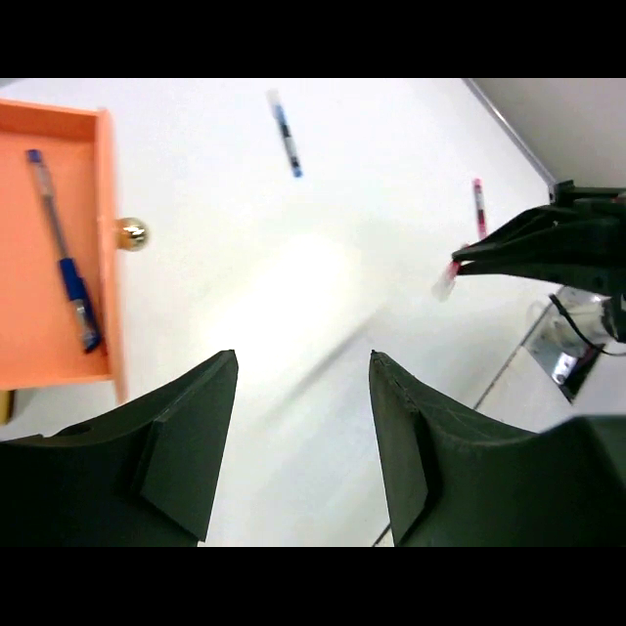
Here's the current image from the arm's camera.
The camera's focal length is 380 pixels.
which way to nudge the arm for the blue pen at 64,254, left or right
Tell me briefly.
Left, that's it.
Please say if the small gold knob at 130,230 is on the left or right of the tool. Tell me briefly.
The small gold knob at 130,230? left.
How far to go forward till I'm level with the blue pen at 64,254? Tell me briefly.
Looks like 11.6 cm.
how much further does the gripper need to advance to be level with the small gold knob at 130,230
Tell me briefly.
About 12.2 cm along the axis.
